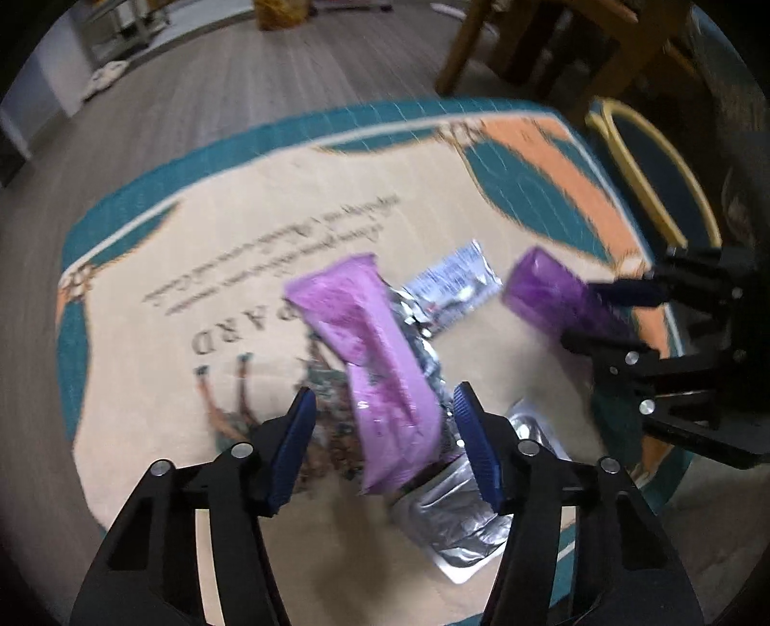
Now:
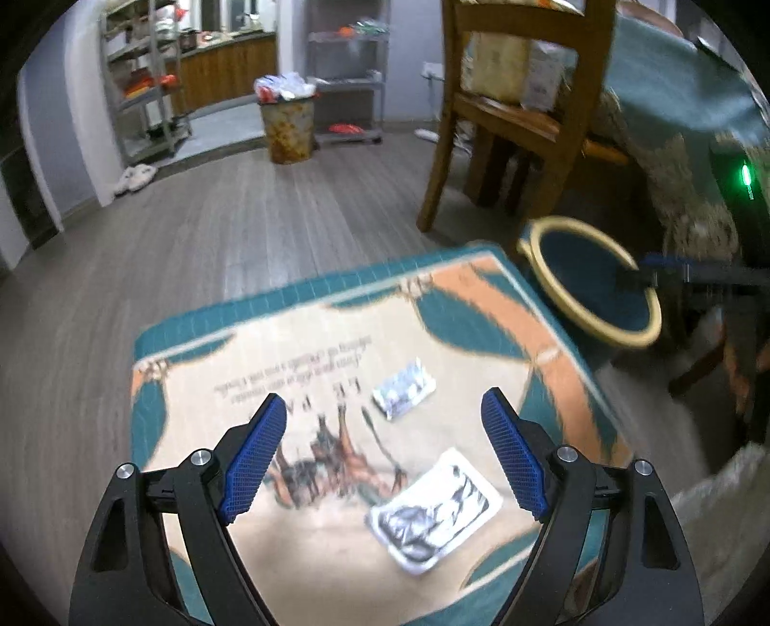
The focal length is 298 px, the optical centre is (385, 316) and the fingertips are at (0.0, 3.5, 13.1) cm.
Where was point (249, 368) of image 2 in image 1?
[196, 256]
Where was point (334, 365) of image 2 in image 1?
[334, 240]
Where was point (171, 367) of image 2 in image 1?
[95, 273]
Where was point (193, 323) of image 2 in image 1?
[124, 201]
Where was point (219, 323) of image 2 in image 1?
[159, 193]
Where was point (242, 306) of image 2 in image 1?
[192, 162]
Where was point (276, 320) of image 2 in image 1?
[242, 175]
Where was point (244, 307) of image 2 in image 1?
[195, 162]
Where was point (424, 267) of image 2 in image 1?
[472, 112]
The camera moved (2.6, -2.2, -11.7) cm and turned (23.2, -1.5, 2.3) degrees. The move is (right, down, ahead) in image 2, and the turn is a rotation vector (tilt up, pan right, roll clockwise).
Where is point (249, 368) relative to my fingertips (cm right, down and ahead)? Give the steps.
Same point in image 1: (196, 256)
Lens distortion: too large to triangulate
Depth by eye ≈ 27.0 cm
Right of the camera ≈ -13.5 cm
Down from the camera ≈ 5.1 cm
Offset = (right, down, depth) − fingertips = (-13.5, 5.1, 27.0) − (0.0, 3.5, 13.1) = (-13.5, 1.6, 13.9) cm
If I closed now, would that point be between the fingertips? no
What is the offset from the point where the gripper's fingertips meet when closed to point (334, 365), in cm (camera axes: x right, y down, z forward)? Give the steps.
Same point in image 1: (334, 240)
Lens distortion: small
Corrected for the turn = (334, 240) rotated by (-23.2, 1.5, -2.3) degrees = (342, 365)
Parallax in x = 342 − 334 = 8 px, too small to triangulate
Depth by eye ≈ 28.1 cm
Right of the camera = (x − centre x) × depth ÷ focal length = (334 − 385) × 28.1 ÷ 298 = -4.8 cm
Down from the camera = (y − centre y) × depth ÷ focal length = (365 − 316) × 28.1 ÷ 298 = 4.6 cm
Offset = (right, down, depth) − fingertips = (-4.8, 4.6, 28.1) − (0.0, 3.5, 13.1) = (-4.8, 1.1, 15.0) cm
If I closed now, would that point be between the fingertips? no
